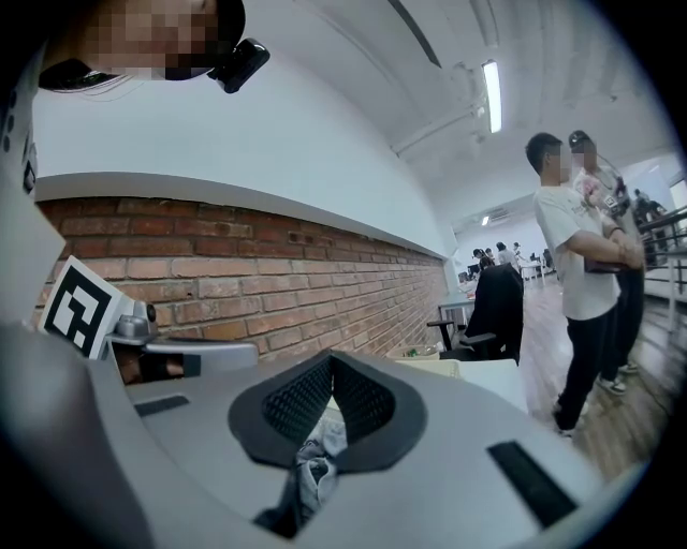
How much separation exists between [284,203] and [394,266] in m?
0.890

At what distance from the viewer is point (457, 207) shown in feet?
8.085

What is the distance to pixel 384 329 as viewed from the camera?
865mm

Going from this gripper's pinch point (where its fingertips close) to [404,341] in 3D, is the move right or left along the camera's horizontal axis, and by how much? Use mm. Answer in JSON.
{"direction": "right", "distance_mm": 441}

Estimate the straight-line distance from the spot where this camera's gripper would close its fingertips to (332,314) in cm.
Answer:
53.0

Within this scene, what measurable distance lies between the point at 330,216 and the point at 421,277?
131.9cm

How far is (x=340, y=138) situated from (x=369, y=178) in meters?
0.285

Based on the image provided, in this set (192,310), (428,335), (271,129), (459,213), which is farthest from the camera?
(459,213)

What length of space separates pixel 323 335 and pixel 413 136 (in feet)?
7.771

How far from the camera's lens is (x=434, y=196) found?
8.802ft

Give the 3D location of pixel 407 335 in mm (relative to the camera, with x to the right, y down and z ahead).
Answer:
(478, 433, 1059)

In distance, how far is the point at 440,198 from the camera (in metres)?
2.621

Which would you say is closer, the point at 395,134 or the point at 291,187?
the point at 291,187

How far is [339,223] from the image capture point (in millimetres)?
660

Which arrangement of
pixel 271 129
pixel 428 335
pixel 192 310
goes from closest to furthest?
1. pixel 192 310
2. pixel 271 129
3. pixel 428 335

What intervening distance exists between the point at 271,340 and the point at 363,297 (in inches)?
18.98

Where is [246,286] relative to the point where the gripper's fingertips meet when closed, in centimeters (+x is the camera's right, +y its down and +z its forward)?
(-25.9, -1.7, 31.6)

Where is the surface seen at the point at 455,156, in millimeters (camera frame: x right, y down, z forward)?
(1997, -2042, 2069)

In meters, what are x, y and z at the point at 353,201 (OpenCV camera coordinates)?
(0.061, -0.323, 0.676)

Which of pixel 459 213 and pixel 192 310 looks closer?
pixel 192 310

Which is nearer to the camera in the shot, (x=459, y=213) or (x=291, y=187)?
(x=291, y=187)

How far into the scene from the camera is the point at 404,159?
2000mm

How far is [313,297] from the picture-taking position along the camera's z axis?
58.3 cm

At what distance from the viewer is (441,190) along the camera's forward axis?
2.562 meters

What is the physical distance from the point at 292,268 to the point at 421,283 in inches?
54.27

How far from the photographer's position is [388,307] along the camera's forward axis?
94.2cm

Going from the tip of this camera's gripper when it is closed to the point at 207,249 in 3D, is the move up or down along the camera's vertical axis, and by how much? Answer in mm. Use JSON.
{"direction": "up", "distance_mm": 120}
